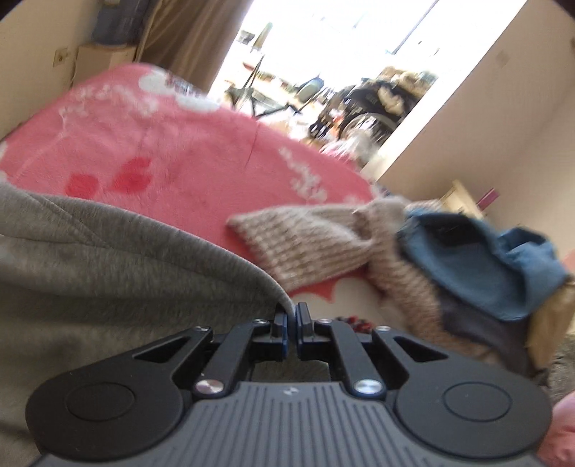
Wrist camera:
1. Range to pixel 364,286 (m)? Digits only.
0.372
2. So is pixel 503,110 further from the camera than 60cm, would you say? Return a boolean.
true
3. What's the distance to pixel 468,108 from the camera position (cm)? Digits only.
127.5
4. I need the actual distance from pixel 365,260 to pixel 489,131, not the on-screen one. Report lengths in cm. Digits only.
172.6
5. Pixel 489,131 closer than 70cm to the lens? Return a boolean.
false
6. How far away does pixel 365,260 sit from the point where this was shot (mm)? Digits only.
367
